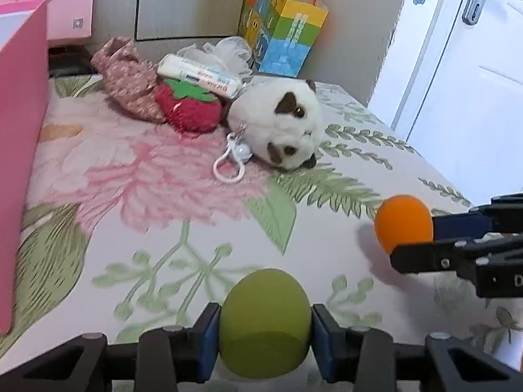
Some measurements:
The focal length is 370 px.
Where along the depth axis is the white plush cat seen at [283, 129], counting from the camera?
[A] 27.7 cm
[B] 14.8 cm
[A] 27.7 cm
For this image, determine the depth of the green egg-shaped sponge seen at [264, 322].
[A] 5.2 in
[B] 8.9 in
[A] 5.2 in
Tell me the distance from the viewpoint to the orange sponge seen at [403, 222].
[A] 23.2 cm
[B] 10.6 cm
[A] 23.2 cm
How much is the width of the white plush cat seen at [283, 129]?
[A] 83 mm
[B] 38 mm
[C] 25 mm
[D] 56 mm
[A] 83 mm
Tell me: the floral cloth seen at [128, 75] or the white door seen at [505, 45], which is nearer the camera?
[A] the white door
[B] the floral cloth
[B] the floral cloth
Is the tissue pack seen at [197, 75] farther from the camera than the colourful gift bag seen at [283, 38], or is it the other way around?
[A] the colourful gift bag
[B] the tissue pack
[A] the colourful gift bag
